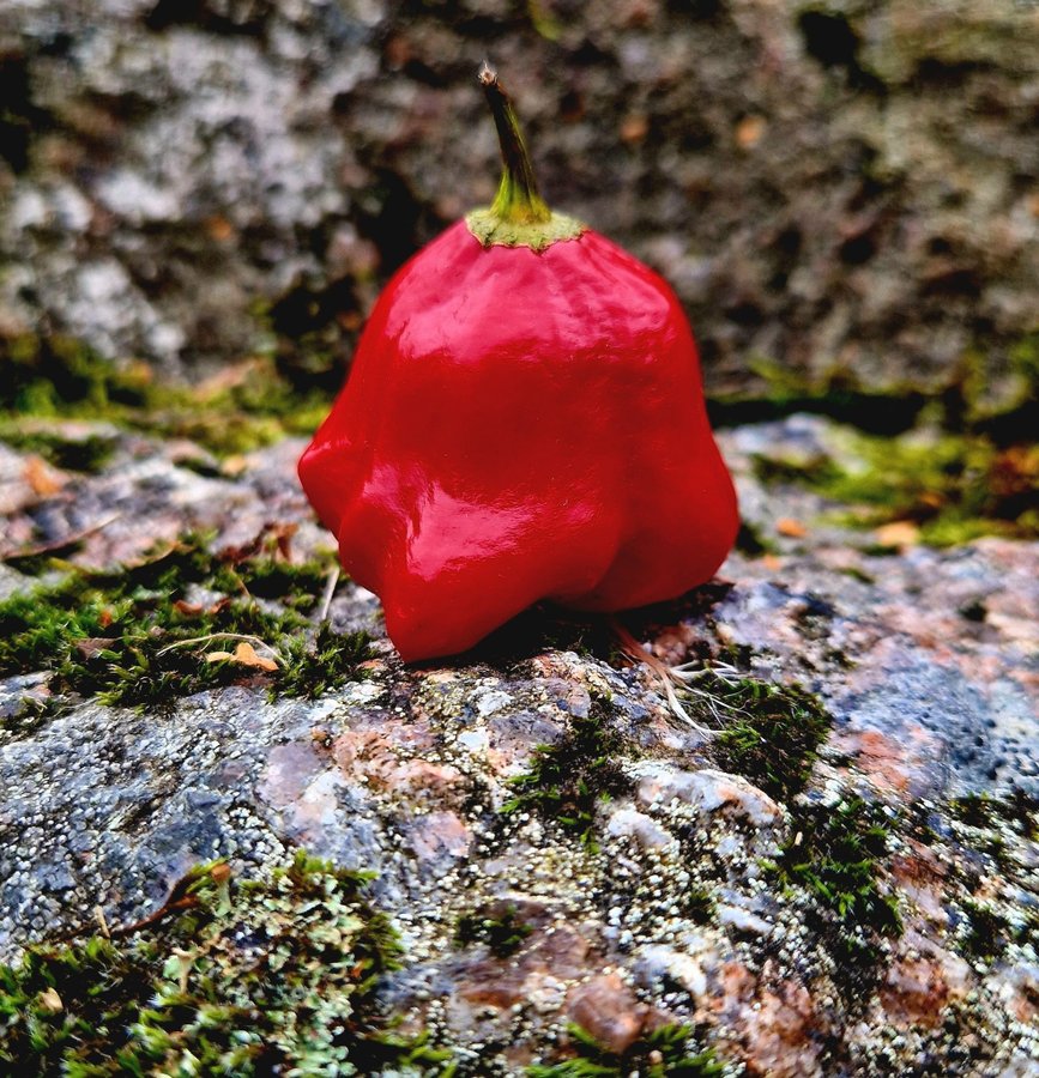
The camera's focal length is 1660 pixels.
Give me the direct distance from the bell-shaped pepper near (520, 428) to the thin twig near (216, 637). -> 1.7 inches.
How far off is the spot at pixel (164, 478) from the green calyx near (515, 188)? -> 3.2 inches.
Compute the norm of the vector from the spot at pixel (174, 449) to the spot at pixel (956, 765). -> 4.8 inches.
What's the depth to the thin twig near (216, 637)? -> 7.4 inches.
